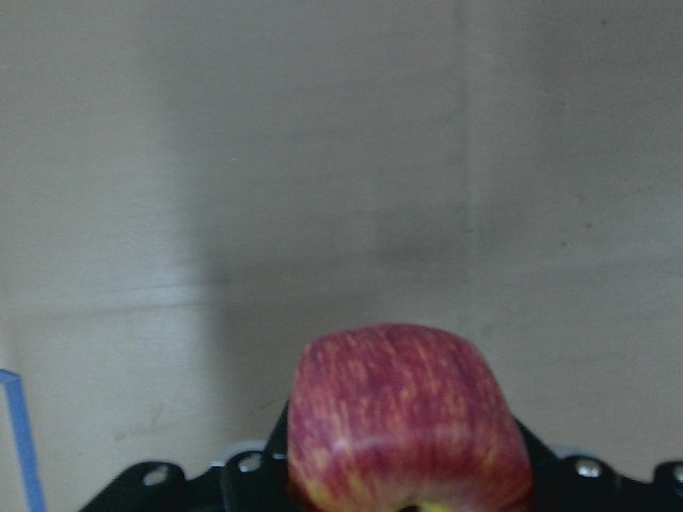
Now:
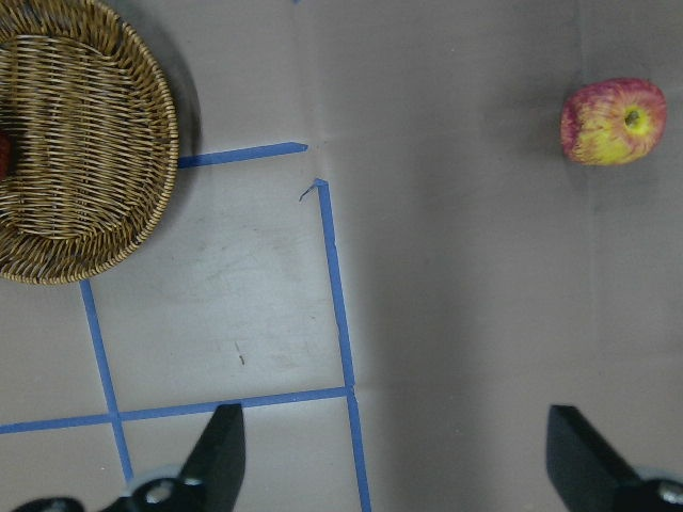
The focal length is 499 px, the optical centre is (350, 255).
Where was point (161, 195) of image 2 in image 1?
out of view
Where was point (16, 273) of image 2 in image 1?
out of view
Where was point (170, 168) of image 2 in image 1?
out of view
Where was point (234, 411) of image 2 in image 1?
on the gripper
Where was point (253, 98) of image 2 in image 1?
out of view
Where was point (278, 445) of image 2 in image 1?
out of view
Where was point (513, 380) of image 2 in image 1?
out of view
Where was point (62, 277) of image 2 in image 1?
out of view
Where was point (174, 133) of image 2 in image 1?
out of view
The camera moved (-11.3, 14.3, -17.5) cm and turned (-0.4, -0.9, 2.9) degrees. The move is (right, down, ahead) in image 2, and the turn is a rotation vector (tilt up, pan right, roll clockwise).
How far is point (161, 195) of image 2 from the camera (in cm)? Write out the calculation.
Same point in image 1: out of view, so can't triangulate
Depth ≈ 41.8 cm
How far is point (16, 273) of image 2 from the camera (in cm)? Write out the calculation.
Same point in image 1: out of view, so can't triangulate
Depth ≈ 44.0 cm
